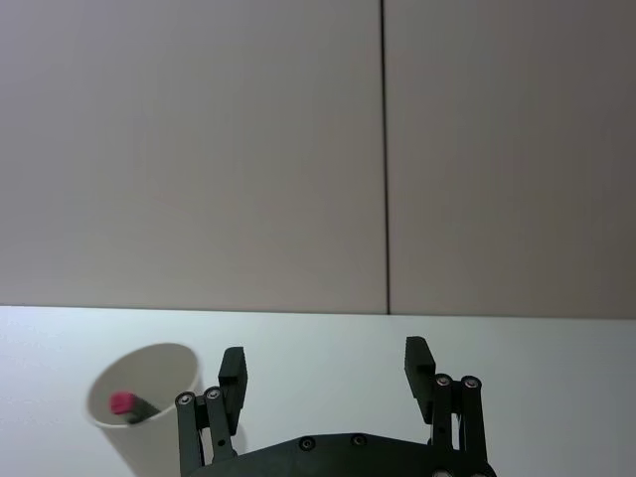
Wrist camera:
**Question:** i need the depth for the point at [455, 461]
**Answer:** 9.8 cm

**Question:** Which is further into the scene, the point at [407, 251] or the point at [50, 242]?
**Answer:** the point at [50, 242]

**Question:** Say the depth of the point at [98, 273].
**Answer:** 58.8 cm

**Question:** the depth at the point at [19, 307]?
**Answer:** 63.0 cm

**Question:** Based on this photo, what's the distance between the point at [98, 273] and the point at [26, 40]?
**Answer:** 31.6 cm

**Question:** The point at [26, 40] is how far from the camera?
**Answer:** 42.7 cm

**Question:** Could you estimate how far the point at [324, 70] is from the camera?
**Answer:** 39.9 cm

